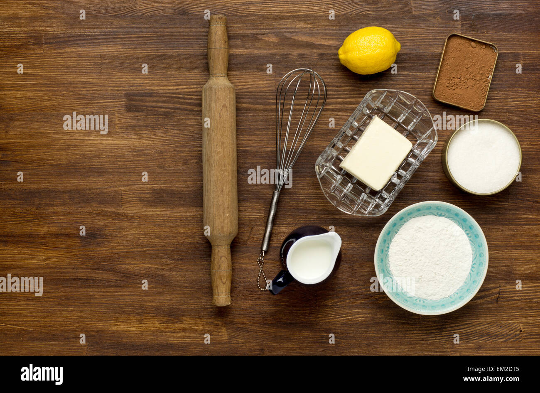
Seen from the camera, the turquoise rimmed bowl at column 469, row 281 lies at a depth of 59.7 centimetres.
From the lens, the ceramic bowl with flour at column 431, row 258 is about 59.1 centimetres away.
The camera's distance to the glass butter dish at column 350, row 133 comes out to 60.8 centimetres.
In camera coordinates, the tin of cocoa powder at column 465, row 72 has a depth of 61.0 centimetres.
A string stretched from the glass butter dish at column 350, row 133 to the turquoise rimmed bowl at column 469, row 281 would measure 25.6 centimetres.
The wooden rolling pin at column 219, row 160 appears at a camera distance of 57.7 centimetres.
